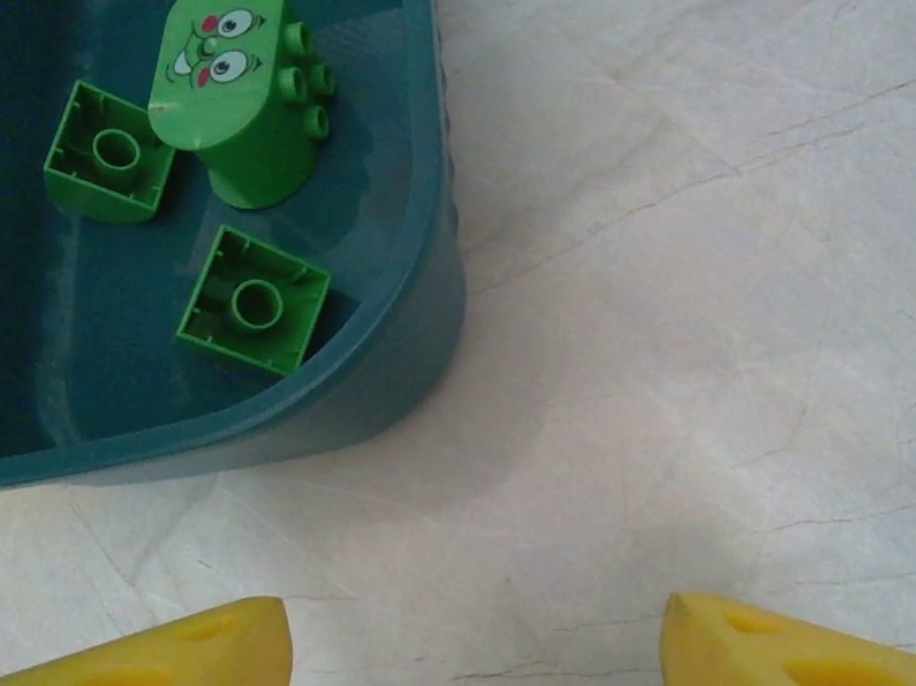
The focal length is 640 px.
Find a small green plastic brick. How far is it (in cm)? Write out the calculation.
Pixel: (106, 169)
Edge pixels: (89, 215), (132, 103)
Span in pixels = √((132 − 89)² + (215 − 103)²) = 120 px
True span ≈ 3.9 cm
Depth = focal length × true span / span in pixels = 640 × 3.9 / 120 = 20.8 cm
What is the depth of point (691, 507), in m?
0.146
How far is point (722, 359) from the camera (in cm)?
15.3
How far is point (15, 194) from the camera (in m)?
0.206
